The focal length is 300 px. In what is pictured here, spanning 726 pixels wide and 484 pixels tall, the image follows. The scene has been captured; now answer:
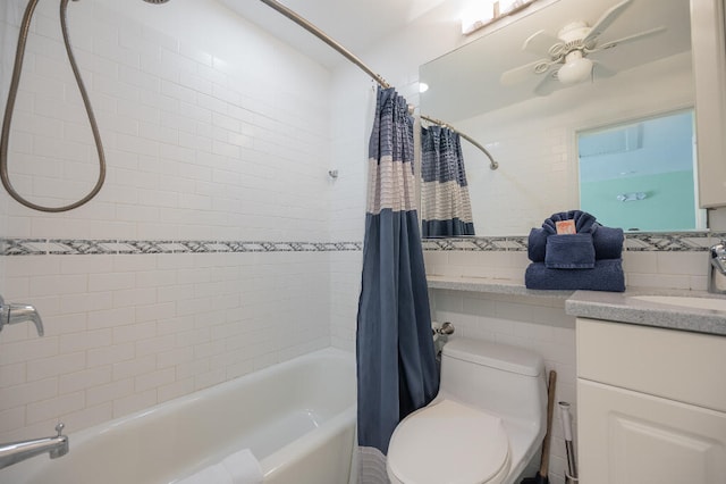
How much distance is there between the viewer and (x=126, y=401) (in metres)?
1.35

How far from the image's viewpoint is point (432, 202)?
1750 millimetres

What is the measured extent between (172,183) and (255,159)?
507 millimetres

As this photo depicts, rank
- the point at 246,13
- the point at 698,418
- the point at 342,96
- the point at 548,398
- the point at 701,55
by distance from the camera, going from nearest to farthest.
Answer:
the point at 698,418 < the point at 701,55 < the point at 548,398 < the point at 246,13 < the point at 342,96

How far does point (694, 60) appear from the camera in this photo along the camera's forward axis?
1.02 m

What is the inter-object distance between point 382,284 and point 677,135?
4.14 feet

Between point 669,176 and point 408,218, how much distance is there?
3.32 feet

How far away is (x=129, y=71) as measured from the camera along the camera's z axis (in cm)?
139

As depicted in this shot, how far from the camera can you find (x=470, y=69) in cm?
164

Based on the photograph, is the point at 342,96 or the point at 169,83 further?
the point at 342,96

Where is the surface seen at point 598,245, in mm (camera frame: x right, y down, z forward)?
(889, 15, 1120)

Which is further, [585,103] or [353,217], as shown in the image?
[353,217]

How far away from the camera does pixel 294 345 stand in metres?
2.03

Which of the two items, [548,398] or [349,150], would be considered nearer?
[548,398]

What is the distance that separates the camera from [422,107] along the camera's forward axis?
179cm

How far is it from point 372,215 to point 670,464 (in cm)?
119

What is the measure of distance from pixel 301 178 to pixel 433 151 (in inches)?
37.1

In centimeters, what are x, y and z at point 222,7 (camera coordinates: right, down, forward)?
(-81, -136, 172)

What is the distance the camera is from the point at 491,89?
1.59 metres

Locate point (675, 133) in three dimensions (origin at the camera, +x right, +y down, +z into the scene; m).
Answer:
(1.18, -0.41, 1.12)

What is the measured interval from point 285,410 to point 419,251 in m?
1.34

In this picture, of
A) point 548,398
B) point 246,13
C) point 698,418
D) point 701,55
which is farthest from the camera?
point 246,13

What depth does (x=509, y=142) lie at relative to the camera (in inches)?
59.9
